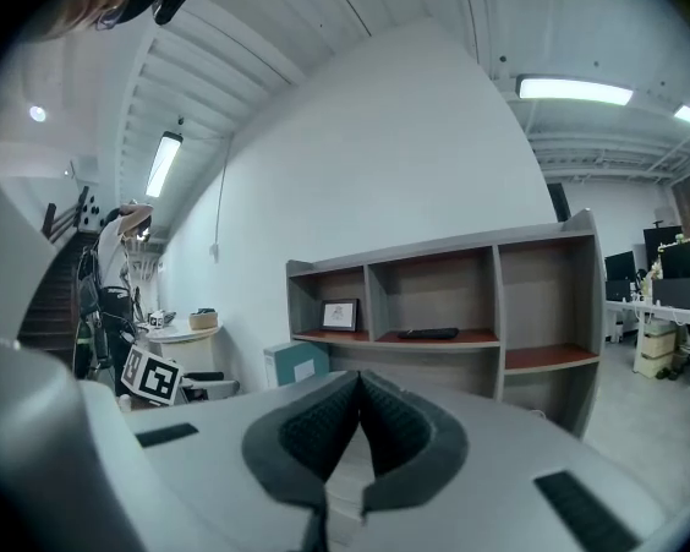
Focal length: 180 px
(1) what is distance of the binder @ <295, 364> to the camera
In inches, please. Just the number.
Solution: 20.6
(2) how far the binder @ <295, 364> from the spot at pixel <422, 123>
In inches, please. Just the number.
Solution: 36.5
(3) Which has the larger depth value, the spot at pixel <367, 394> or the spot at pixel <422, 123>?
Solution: spot at pixel <422, 123>
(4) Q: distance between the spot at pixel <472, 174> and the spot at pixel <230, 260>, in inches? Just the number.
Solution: 55.1
